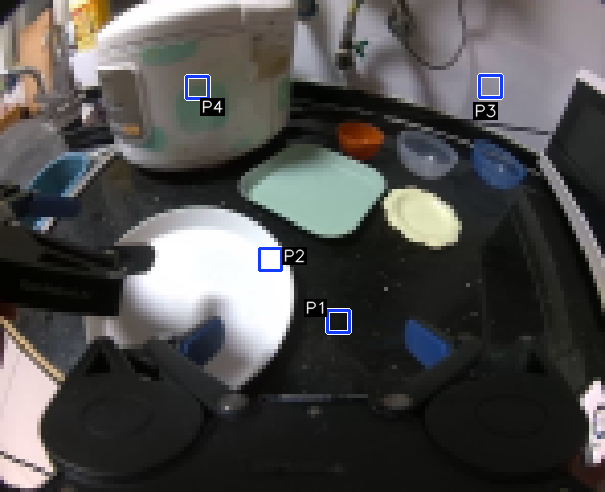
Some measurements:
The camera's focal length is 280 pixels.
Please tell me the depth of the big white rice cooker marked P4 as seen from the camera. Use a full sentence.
The big white rice cooker marked P4 sits 230 mm from the camera.

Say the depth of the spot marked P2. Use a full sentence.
In this image, the depth of the spot marked P2 is roughly 234 mm.

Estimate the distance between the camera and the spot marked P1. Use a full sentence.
The range from the camera to the spot marked P1 is 224 mm.

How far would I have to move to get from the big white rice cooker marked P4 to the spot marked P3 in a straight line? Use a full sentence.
The direct distance between the big white rice cooker marked P4 and the spot marked P3 works out to 506 mm.

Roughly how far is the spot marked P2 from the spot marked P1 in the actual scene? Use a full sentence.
From the spot marked P2 to the spot marked P1 it is 75 mm.

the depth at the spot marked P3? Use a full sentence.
The z-distance from the camera to the spot marked P3 is 395 mm.

